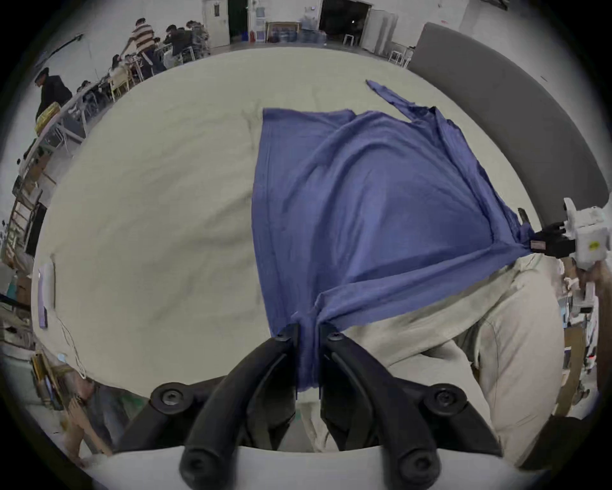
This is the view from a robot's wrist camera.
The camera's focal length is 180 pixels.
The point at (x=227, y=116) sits 11in from the camera.
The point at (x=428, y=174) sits 10in from the camera.
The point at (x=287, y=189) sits 8in from the camera.
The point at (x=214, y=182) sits 8in from the camera.
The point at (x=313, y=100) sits 12in from the camera.
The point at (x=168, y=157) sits 9in from the camera.
